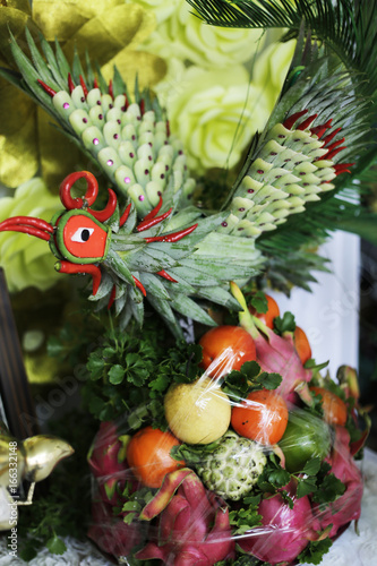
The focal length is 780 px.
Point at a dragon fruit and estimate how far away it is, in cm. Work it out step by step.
Location: (274, 351)
Opposite edges: (231, 283), (297, 400)
Size in the image = sqrt((297 - 231)^2 + (400 - 283)^2) = 134 px
True size ≈ 16.6 cm
Distance = focal length * true size / size in the image = 780 * 16.6 / 134 = 96.6 cm
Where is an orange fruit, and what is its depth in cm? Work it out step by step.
Location: (152, 455)
Opposite edges: (151, 427), (153, 487)
Size in the image = sqrt((153 - 151)^2 + (487 - 427)^2) = 60 px
True size ≈ 7.0 cm
Distance = focal length * true size / size in the image = 780 * 7.0 / 60 = 91.0 cm
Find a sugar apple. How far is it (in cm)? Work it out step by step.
Location: (232, 466)
Opposite edges: (208, 488), (257, 444)
Size in the image = sqrt((257 - 208)^2 + (488 - 444)^2) = 66 px
True size ≈ 7.5 cm
Distance = focal length * true size / size in the image = 780 * 7.5 / 66 = 88.6 cm
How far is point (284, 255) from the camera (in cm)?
113.7
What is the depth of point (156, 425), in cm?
92.1
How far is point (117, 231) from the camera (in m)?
0.91
